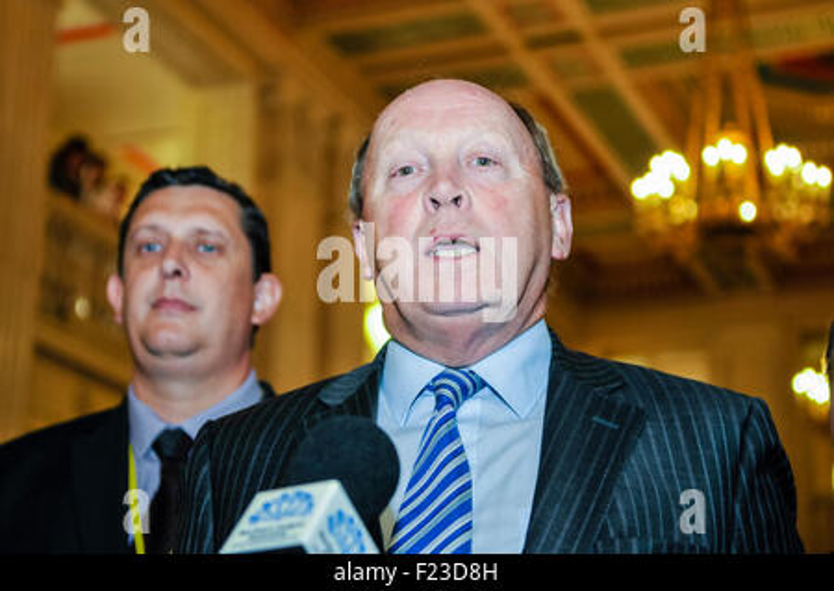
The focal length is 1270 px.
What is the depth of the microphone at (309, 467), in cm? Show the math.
Edges: (219, 550), (383, 550)
True size across the view ≈ 15.9 cm
Apparent size = 383 − 219 = 164 px
Depth = focal length × true size / apparent size = 1270 × 15.9 / 164 = 123.1 cm
